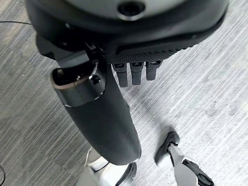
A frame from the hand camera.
From the viewpoint, point (109, 71) is farther than point (150, 34) by approximately 0.02 m.
The picture puts point (21, 152) at a depth of 0.61 m.
A straight line from point (243, 89) to point (106, 76) would be 0.81 m long.
The camera depth at point (191, 99) is 0.60 m.
